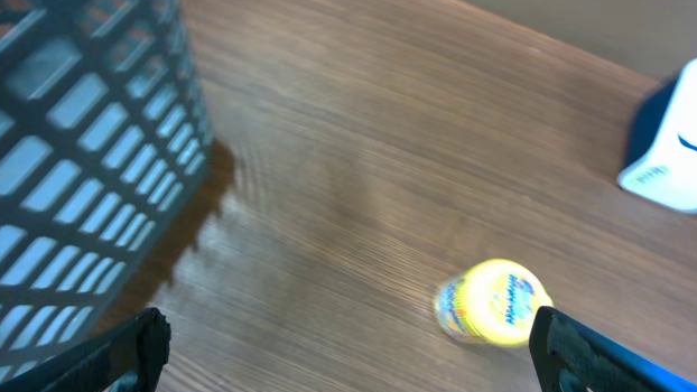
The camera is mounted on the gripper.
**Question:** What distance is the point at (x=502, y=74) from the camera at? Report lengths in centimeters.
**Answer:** 43.2 centimeters, roughly.

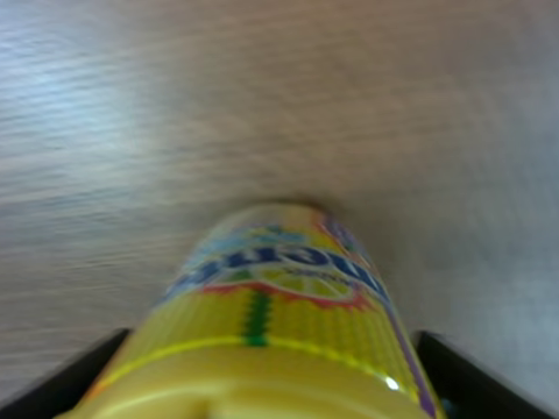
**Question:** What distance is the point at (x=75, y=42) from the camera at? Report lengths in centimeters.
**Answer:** 10.8 centimeters, roughly.

